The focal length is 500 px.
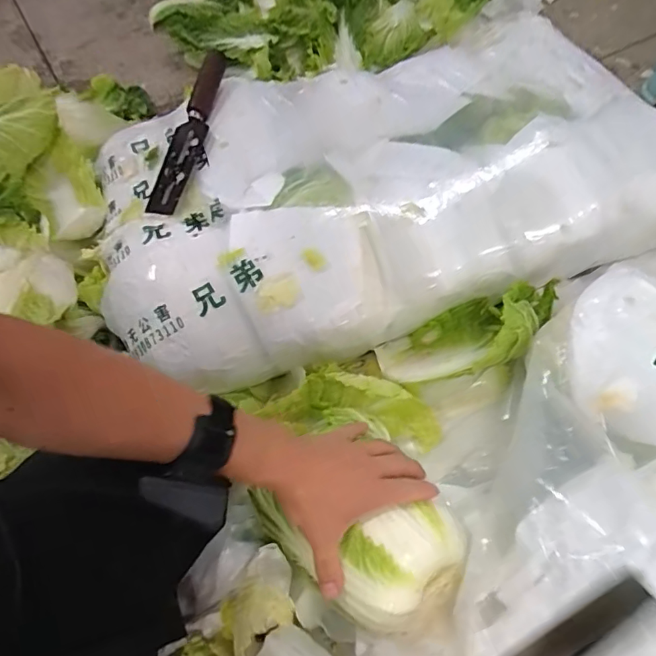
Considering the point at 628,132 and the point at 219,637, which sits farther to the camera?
the point at 628,132

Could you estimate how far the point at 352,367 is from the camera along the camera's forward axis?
0.69 m

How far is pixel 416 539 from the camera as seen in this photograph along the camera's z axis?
1.501 feet

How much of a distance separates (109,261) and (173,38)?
0.78 m

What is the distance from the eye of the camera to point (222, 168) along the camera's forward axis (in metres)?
0.66

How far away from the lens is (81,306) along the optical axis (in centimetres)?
66.0

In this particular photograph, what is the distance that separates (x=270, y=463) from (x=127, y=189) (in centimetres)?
47.0

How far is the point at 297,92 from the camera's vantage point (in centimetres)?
73.2

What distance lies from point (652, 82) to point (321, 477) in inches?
43.63

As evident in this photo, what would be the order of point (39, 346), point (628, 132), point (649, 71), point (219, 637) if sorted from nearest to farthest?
point (39, 346) < point (219, 637) < point (628, 132) < point (649, 71)

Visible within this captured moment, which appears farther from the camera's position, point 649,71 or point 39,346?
point 649,71

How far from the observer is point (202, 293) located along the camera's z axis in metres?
0.59

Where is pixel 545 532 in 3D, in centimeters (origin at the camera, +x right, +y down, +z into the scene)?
(19.9, 18.7, 44.6)

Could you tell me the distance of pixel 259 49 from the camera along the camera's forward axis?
1161 mm

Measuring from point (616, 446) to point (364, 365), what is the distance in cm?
31.5

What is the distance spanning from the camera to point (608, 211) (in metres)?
0.67

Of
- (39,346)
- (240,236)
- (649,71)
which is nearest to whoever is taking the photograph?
(39,346)

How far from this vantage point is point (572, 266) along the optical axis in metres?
0.70

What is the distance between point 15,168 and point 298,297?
0.47 m

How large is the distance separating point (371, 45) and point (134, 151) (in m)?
0.67

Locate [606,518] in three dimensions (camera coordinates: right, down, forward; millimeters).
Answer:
(247, 170, 434)

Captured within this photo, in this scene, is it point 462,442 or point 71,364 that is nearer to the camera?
point 71,364

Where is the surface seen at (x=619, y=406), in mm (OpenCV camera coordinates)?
(289, 79, 494)
